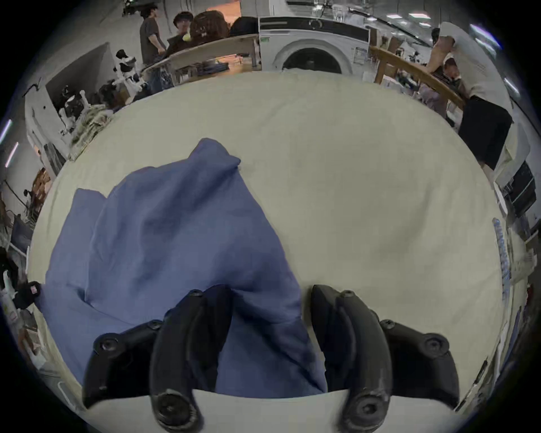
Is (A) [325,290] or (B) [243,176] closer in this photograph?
(A) [325,290]

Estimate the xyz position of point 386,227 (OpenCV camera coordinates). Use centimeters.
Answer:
(10.3, 1.0, 11.8)

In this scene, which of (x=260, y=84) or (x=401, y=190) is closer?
(x=401, y=190)

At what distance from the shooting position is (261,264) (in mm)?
107

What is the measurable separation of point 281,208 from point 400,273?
118mm

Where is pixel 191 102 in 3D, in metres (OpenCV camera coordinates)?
(-0.182, -0.265, 0.280)

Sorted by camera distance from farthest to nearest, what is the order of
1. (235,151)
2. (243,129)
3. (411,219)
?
1. (243,129)
2. (235,151)
3. (411,219)

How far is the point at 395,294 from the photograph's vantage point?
9.2 centimetres

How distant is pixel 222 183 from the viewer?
141 mm

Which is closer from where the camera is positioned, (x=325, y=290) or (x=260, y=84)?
(x=325, y=290)

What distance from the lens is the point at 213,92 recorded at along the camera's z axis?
29.9cm

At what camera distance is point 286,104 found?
224 mm

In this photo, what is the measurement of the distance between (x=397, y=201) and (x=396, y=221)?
2.5 cm

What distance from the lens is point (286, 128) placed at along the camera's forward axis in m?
0.19

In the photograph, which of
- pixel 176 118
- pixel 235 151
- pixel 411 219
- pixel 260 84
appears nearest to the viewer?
pixel 411 219

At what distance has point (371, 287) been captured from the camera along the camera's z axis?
0.10 m

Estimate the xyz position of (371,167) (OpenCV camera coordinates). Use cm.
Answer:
(11.2, -5.5, 15.0)

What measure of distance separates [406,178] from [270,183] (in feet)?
0.54

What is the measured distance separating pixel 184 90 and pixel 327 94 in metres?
0.46

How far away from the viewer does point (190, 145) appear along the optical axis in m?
0.18

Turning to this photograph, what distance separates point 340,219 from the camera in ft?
0.41

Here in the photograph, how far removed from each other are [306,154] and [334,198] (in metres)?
0.06

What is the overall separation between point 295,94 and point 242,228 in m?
0.29
